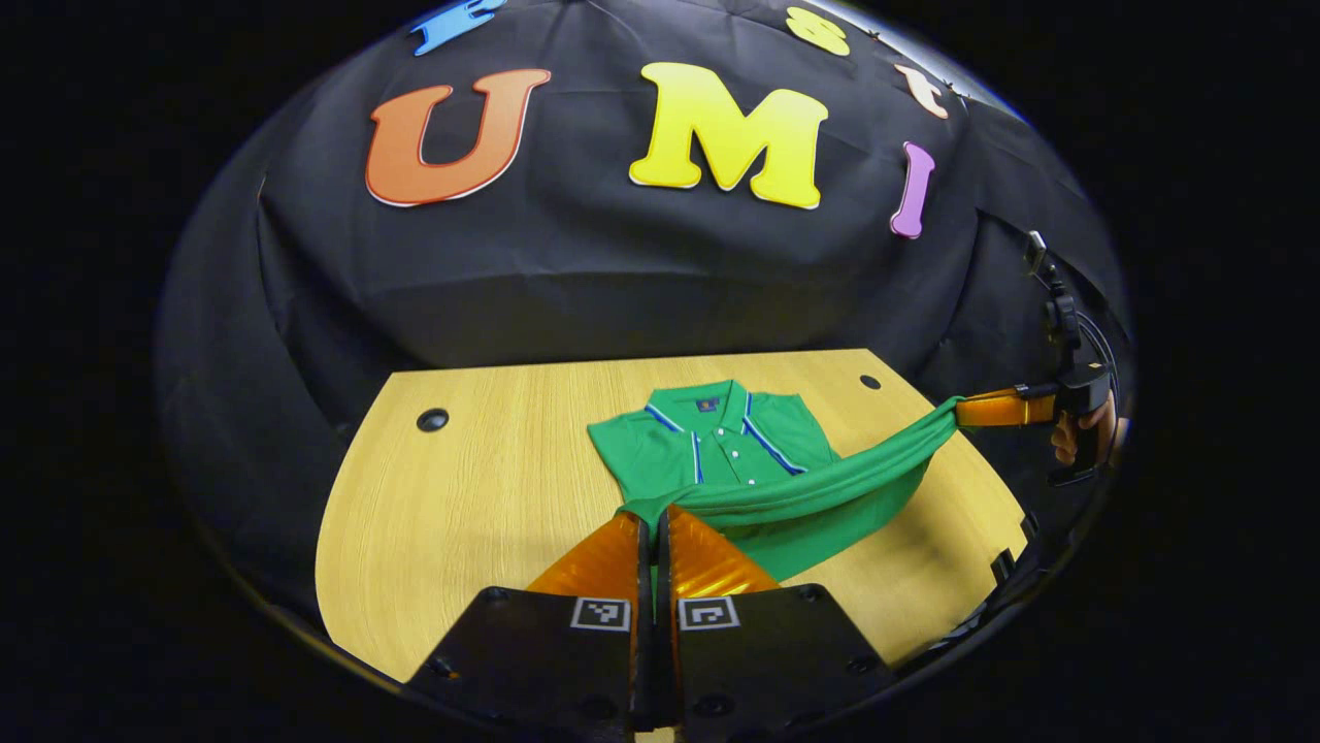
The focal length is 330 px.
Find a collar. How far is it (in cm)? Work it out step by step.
Location: (671, 404)
Edges: (646, 407), (750, 405)
Apparent span = √((750 - 646)² + (407 - 405)²) = 104 px
Real span ≈ 16.4 cm
Depth = focal length · real span / apparent span = 330 · 16.4 / 104 = 52.0 cm
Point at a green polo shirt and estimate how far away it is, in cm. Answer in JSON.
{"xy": [722, 450], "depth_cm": 41.9}
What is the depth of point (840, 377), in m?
0.617
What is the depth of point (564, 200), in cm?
40.6
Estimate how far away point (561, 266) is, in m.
0.467
